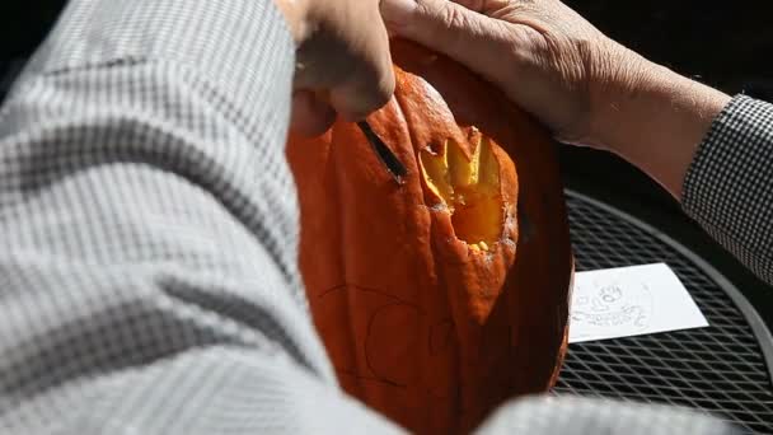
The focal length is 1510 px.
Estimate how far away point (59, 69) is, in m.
0.694
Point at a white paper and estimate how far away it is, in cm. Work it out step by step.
Pixel: (631, 303)
Endpoints: (571, 308), (693, 300)
Size in the image = √((693 - 571)² + (308 - 300)²) = 122 px
True size ≈ 10.9 cm
Distance = focal length · true size / size in the image = 1510 · 10.9 / 122 = 134.9 cm
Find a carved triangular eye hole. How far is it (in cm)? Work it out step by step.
Pixel: (467, 190)
Endpoints: (446, 140), (492, 248)
Size in the image = √((492 - 446)² + (248 - 140)²) = 117 px
True size ≈ 8.1 cm
Distance = focal length · true size / size in the image = 1510 · 8.1 / 117 = 104.5 cm
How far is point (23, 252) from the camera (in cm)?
64.9
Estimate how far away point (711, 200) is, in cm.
112.0
